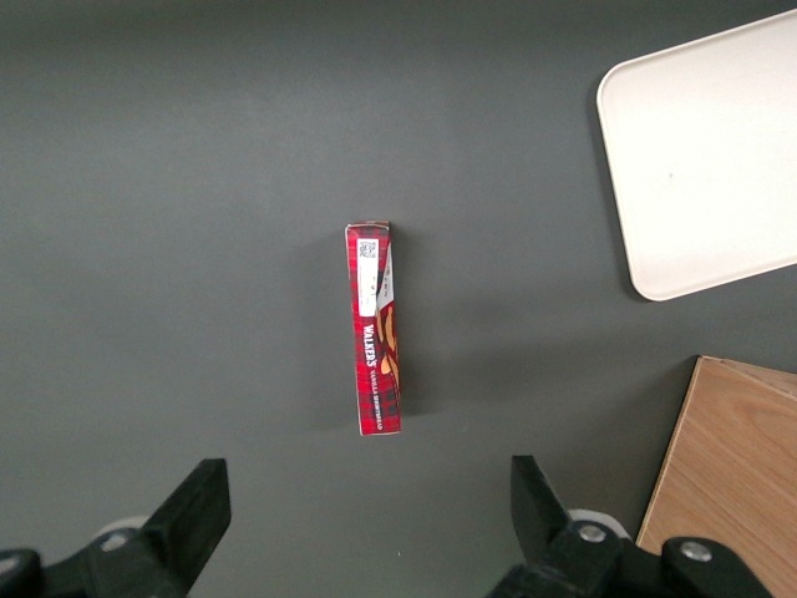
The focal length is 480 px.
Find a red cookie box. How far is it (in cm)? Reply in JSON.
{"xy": [375, 327], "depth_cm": 46.1}
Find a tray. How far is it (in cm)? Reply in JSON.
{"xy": [702, 162], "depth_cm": 53.5}
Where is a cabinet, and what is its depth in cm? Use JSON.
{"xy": [729, 474], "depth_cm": 49.5}
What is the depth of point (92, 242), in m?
0.55
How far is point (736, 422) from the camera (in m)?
0.50
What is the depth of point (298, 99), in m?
0.52
